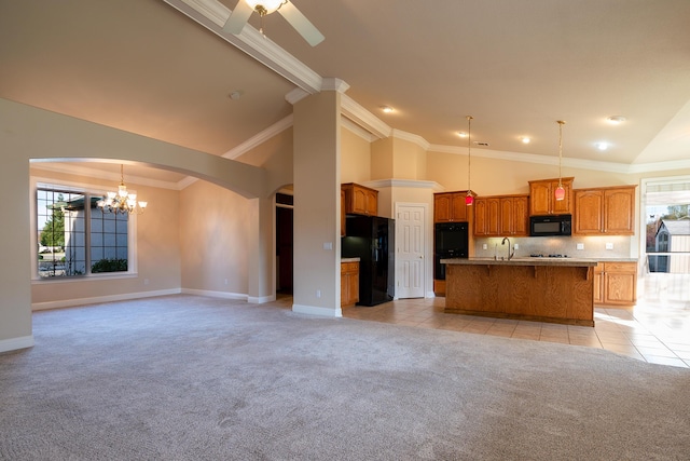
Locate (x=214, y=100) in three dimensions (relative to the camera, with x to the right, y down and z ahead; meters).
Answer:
(-2.26, -2.23, 5.99)

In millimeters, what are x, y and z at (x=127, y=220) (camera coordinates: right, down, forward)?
(-4989, -223, 7988)

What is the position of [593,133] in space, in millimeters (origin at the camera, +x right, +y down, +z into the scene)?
(4102, -1602, 5742)

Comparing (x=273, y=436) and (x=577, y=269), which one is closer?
(x=273, y=436)

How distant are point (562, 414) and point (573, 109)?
14.1ft

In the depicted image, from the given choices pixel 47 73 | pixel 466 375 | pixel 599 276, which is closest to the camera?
pixel 466 375

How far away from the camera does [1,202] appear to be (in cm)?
384

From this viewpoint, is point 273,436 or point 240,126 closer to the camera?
point 273,436

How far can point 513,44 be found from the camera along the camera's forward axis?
369 cm

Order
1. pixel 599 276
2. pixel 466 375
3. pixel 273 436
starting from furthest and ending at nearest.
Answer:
pixel 599 276
pixel 466 375
pixel 273 436

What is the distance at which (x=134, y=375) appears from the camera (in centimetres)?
316

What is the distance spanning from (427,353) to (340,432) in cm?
180

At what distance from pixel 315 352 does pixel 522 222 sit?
18.9ft

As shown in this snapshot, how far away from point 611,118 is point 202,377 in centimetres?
626

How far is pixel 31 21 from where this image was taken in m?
3.85

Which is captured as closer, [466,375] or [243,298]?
[466,375]

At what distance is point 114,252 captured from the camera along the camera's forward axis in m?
7.77

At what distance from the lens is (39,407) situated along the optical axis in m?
2.52

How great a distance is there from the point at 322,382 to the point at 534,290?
394 centimetres

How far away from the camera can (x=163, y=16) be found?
420 cm

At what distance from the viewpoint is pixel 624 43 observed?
11.0ft

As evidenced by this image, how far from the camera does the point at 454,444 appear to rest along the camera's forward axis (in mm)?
2039

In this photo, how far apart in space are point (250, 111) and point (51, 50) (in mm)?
2915
